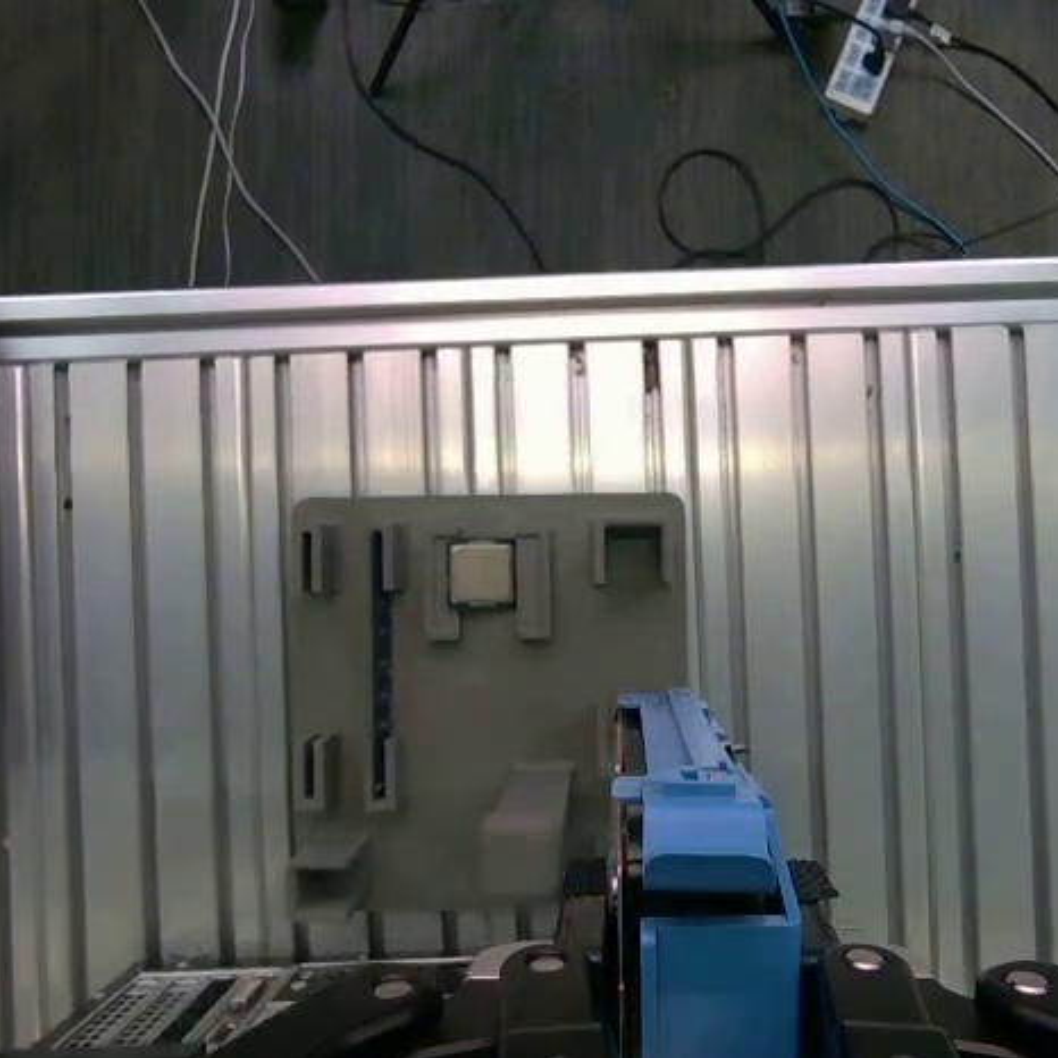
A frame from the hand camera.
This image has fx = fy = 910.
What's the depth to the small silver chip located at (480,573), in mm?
Approximately 467 mm

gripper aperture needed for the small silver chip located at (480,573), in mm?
Approximately 33 mm

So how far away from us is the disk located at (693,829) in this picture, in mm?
Approximately 128 mm

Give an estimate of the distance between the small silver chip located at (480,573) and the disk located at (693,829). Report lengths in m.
Approximately 0.351 m

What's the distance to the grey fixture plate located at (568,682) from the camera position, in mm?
Approximately 474 mm

